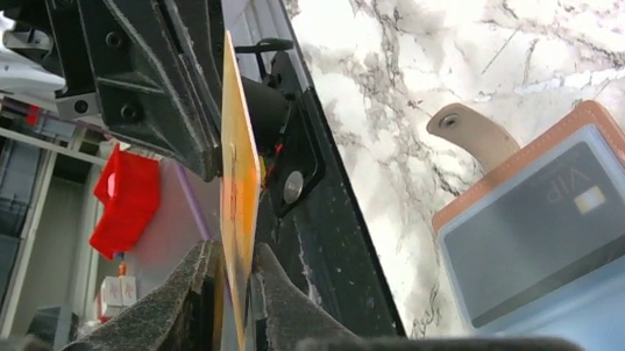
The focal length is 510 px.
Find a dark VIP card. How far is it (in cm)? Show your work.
Location: (556, 229)
Opposite edges: (453, 273), (617, 191)
Size in pixels = sqrt((617 - 453)^2 + (273 - 191)^2) = 183 px
True size: about 8.3 cm
Depth = focal length * true size / size in pixels = 510 * 8.3 / 183 = 23.1 cm
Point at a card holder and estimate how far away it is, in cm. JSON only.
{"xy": [581, 262], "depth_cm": 20.7}
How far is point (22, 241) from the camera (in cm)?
224.3
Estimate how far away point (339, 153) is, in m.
0.417
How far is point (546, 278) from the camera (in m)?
0.218
